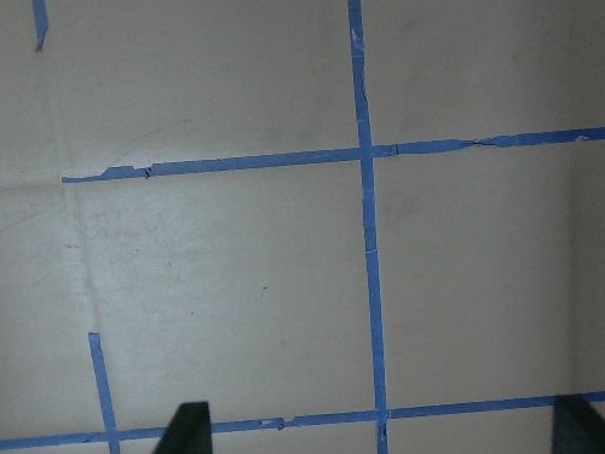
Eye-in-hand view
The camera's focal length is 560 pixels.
1. What's the length of the vector from point <523, 316> to point <598, 293>? I need it in inches. Roughly is fine.
Estimated: 3 inches.
2. So how far away from us is point <92, 418> in this picture? I need it in inches. Roughly is fine.
Around 21 inches.
3. Which one's nearer, point <309, 453> or point <359, 39>?
Point <359, 39> is in front.
4. Give the depth of point <211, 56> relative to the camera. I need it in inches. Roughly is fine.
Close to 18 inches.
5. Quick one: depth of point <523, 316>? I need it in inches. Roughly is fine.
It's roughly 19 inches from the lens.
